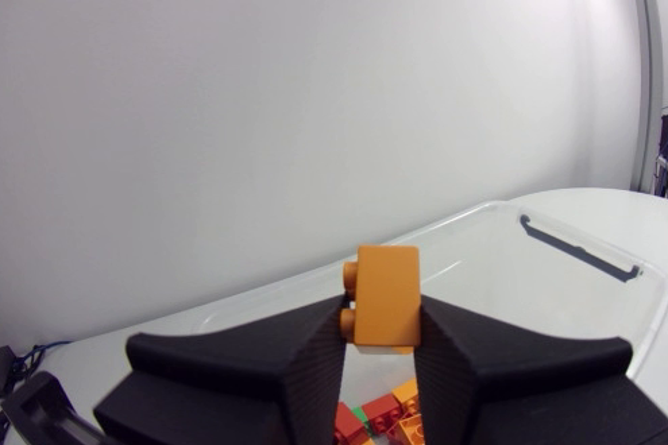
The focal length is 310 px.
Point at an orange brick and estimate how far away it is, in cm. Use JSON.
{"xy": [387, 297], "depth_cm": 9.4}
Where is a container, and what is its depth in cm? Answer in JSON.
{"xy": [594, 263], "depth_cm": 19.8}
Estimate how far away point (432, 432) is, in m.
0.064
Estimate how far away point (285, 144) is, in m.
0.442
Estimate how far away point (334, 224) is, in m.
0.528
